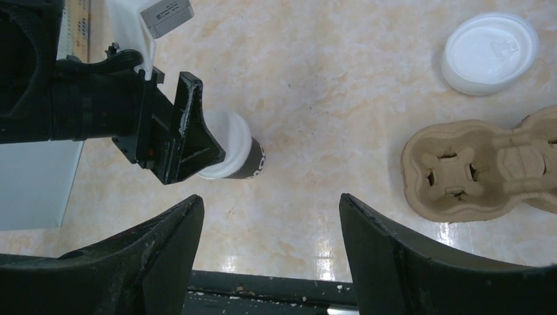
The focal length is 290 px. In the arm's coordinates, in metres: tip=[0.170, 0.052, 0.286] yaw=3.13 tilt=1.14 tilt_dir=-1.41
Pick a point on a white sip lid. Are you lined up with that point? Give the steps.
White sip lid: at (490, 52)
Spot straight below the gripper: (342, 217)
Error right in the image ≈ 0.196 m
Error up in the image ≈ 0.194 m
Image right, in the arm's axes = (cos(yaw), sin(yaw)) = (cos(3.13), sin(3.13)) = (-1.000, 0.012)
Image up, in the arm's axes = (-sin(yaw), cos(yaw)) = (-0.012, -1.000)
Move = error right * image right + error up * image up = 0.196 * (-1.000, 0.012) + 0.194 * (-0.012, -1.000) = (-0.198, -0.192) m
New position = tip + move = (0.170, 0.052) + (-0.198, -0.192) = (-0.028, -0.140) m
Distance to move = sqrt((-0.198)^2 + (-0.192)^2) = 0.276 m
Lined up (within 0.02 m)? 0.276 >= 0.02, so no
